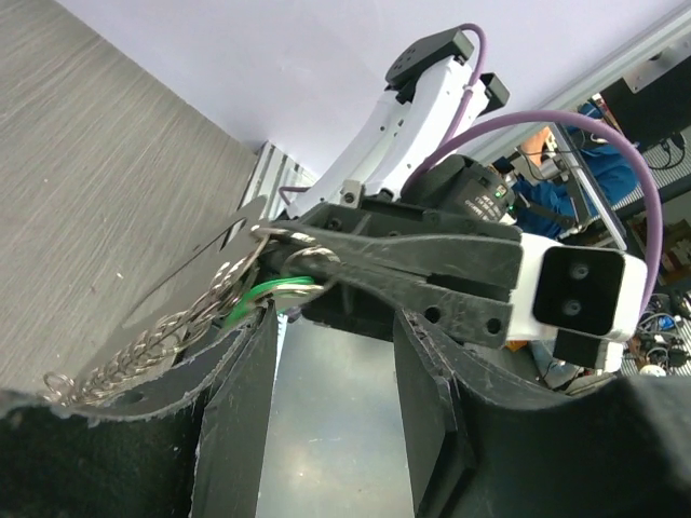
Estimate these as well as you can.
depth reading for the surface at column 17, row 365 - 38.3 centimeters
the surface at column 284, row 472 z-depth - 52.0 centimeters
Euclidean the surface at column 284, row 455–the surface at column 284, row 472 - 1.9 centimeters
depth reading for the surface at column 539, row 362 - 334.8 centimeters
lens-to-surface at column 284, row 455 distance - 53.0 centimeters
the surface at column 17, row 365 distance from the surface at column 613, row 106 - 98.3 centimeters
